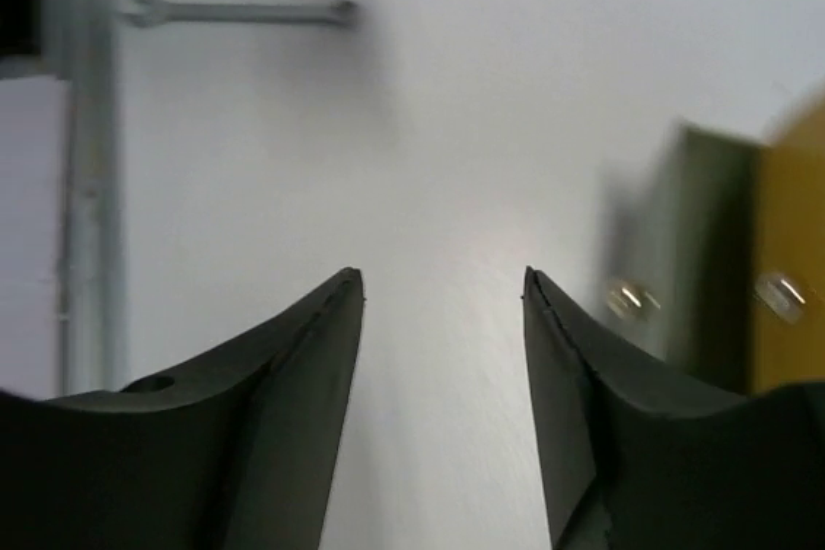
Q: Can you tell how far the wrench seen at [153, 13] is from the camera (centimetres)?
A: Its depth is about 45.9 cm.
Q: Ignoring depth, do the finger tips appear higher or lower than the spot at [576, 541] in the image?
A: In the image, the finger tips appear higher than the spot at [576, 541].
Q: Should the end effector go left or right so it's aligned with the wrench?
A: For the wrench, it's left.
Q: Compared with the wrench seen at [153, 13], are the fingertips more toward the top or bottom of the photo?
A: The fingertips are nearer the bottom of the photo than the wrench seen at [153, 13].
